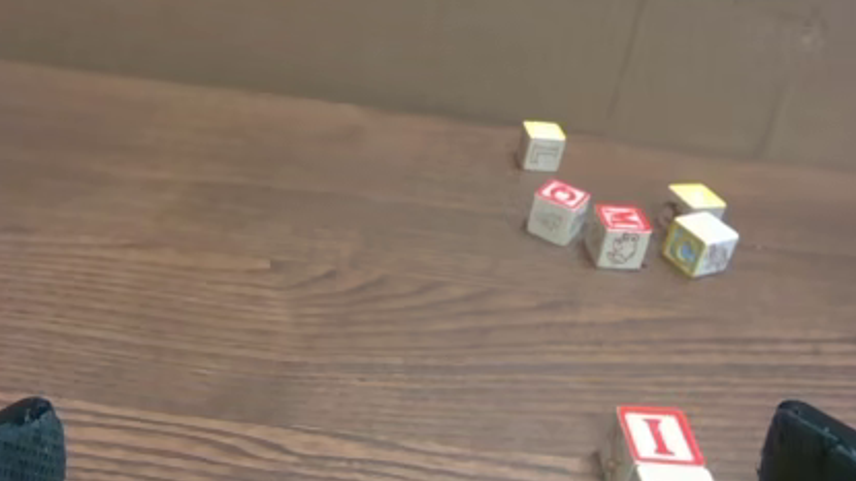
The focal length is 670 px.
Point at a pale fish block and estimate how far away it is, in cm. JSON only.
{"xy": [619, 230], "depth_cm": 42.2}
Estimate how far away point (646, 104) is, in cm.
60.7
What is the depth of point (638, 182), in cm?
54.9
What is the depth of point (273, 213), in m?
0.45
